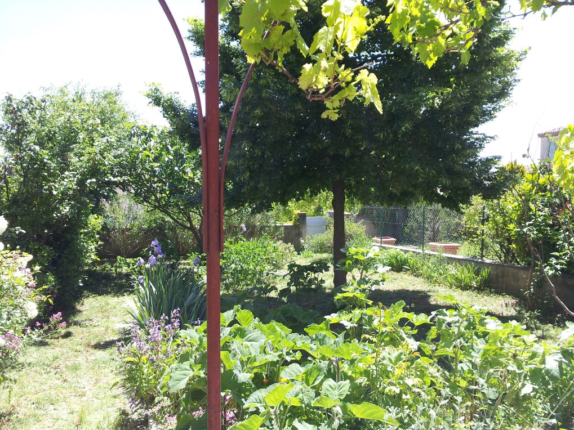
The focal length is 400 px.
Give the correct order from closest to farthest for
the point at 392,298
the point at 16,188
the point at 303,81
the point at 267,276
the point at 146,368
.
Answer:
the point at 303,81 < the point at 146,368 < the point at 16,188 < the point at 392,298 < the point at 267,276

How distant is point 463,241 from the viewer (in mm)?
11434

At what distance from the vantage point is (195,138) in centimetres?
668

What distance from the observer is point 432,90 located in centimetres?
510

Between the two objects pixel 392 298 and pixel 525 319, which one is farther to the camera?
pixel 392 298

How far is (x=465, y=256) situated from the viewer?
900cm

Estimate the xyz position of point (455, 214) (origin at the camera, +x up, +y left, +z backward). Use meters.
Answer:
(0.02, -5.07, -12.07)

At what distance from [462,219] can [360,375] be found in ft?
35.5

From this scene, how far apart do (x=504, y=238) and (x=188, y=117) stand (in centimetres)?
611

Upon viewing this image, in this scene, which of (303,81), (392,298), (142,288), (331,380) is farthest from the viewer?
(392,298)

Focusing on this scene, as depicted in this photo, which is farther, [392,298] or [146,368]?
[392,298]

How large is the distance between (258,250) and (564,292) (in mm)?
5171

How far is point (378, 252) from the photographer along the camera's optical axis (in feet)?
11.7

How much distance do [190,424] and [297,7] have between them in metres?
2.18

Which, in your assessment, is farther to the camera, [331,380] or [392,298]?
[392,298]

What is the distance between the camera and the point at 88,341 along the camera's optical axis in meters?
5.03

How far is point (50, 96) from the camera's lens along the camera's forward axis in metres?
6.14

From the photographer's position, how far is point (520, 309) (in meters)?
6.12

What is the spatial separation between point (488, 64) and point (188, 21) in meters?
4.73

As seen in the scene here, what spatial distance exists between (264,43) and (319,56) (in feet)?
0.82

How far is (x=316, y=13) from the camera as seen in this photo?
5.13m

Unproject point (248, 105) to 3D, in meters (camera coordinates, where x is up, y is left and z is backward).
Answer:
(1.44, 0.51, -5.28)

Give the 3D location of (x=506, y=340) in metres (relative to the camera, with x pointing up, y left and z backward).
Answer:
(-0.84, -1.47, -2.70)
